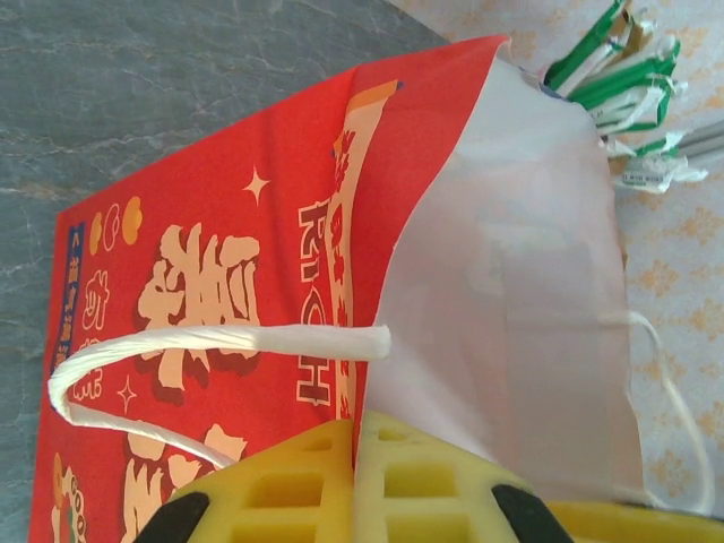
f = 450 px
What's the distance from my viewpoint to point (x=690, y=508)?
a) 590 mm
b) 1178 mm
a)
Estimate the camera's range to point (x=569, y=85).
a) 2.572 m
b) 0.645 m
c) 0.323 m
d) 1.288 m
c)
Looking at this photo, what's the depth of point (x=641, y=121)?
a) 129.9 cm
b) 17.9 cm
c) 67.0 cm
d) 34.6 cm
d)
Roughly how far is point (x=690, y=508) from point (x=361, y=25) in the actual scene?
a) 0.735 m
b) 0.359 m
a)
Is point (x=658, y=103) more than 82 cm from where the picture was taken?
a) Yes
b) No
b)
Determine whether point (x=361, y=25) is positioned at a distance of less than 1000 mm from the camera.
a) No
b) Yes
b)
